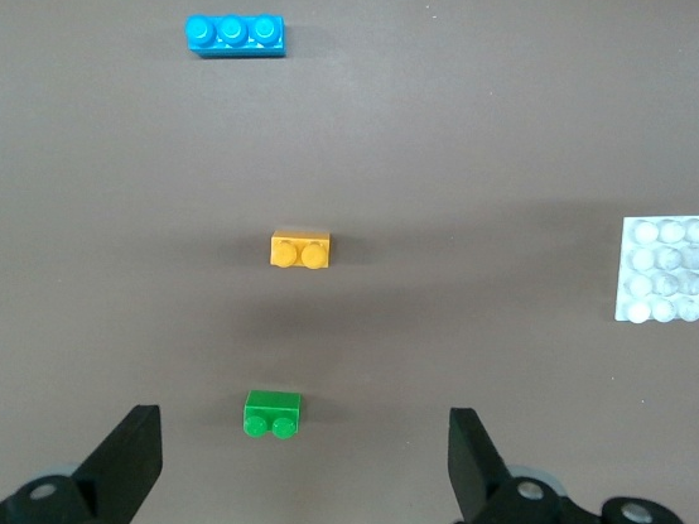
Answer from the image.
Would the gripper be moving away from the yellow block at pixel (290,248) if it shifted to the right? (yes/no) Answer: yes
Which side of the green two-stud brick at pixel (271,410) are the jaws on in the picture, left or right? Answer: right
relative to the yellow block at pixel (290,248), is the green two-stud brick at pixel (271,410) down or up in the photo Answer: down
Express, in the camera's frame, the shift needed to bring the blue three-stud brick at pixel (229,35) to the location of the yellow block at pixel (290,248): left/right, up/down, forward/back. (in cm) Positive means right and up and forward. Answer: (+5.7, -20.8, +4.2)
